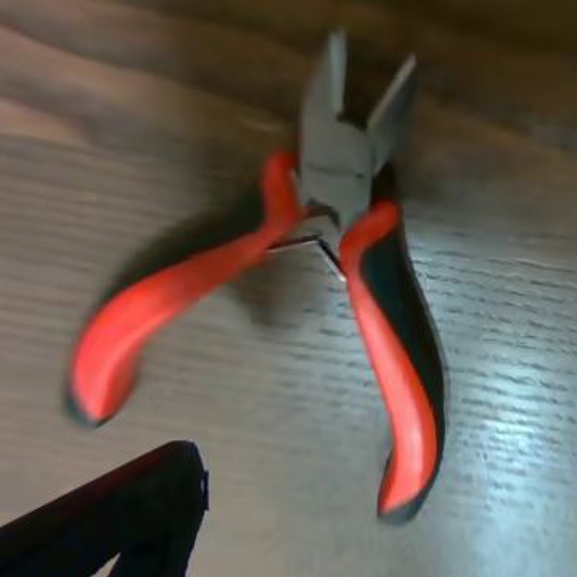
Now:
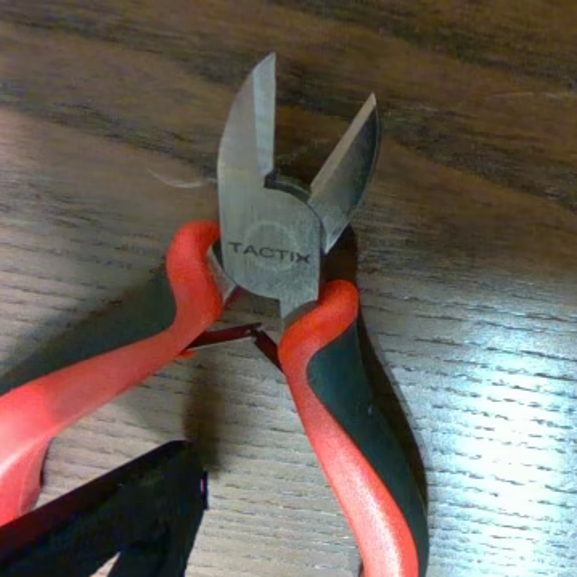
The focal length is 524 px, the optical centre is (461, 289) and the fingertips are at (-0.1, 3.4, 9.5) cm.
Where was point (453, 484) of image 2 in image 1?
[464, 382]
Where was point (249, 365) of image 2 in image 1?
[309, 279]
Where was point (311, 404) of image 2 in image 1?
[360, 292]
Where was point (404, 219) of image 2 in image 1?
[429, 155]
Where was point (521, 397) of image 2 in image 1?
[518, 302]
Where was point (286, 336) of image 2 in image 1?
[345, 235]
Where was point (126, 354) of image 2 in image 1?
[222, 256]
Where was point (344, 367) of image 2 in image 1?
[385, 265]
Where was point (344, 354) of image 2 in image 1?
[386, 255]
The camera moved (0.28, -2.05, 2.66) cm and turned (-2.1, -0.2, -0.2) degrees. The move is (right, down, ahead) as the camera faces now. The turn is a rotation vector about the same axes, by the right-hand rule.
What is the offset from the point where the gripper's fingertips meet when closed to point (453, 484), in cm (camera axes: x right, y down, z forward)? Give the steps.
Match in image 1: (464, 382)
Lens distortion: small
Without the rotation = (464, 382) rotated by (2.1, 0.2, 0.2) degrees = (466, 362)
Disparity in y = 362 - 484 = -122 px
Pixels from centre = 362 - 289 = 73 px
Depth = (focal length · move down - pixels from centre · move ahead) / disparity = (524 · (-2.05) - 73 · 2.66) / (-122) = (-1074.2 - 194.18) / (-122) = -1268.38 / (-122) = 10.4 cm
Right of the camera = (x - centre x) · depth / focal length = (453 - 461) · 10.4 / 524 = -0.2 cm
Down from the camera = (y - centre y) · depth / focal length = (484 - 289) · 10.4 / 524 = 3.9 cm
Offset = (right, down, depth) - fingertips = (-0.2, 3.9, 10.4) - (-0.1, 3.4, 9.5) = (-0.1, 0.5, 0.9) cm
Between the fingers? yes
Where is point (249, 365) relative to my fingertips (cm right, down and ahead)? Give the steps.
Match in image 1: (309, 279)
Lens distortion: small
Without the rotation = (309, 279) rotated by (2.1, 0.2, 0.2) degrees = (311, 259)
Disparity in y = 259 - 365 = -106 px
Pixels from centre = 259 - 289 = -30 px
Depth = (focal length · move down - pixels from centre · move ahead) / disparity = (524 · (-2.05) - (-30) · 2.66) / (-106) = (-1074.2 - (-79.8)) / (-106) = -994.4 / (-106) = 9.4 cm
Right of the camera = (x - centre x) · depth / focal length = (249 - 461) · 9.4 / 524 = -3.8 cm
Down from the camera = (y - centre y) · depth / focal length = (365 - 289) · 9.4 / 524 = 1.4 cm
Offset = (right, down, depth) - fingertips = (-3.8, 1.4, 9.4) - (-0.1, 3.4, 9.5) = (-3.7, -2.0, -0.1) cm
Between the fingers? no
